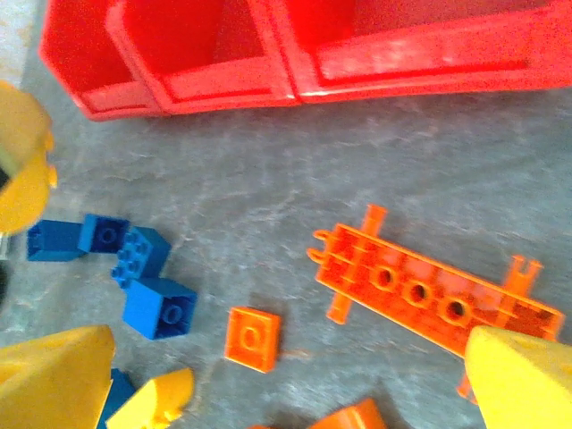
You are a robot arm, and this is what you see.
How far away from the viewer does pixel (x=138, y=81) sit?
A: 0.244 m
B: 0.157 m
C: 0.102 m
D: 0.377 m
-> A
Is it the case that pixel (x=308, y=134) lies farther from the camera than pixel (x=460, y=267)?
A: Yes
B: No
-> A
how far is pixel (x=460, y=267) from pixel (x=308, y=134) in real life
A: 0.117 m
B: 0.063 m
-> A
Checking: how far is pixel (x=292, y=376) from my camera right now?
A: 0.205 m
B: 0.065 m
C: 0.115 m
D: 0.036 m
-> A
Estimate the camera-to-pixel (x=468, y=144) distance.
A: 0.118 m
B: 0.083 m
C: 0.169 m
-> C
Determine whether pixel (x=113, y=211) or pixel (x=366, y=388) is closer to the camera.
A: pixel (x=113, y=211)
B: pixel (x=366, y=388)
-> B
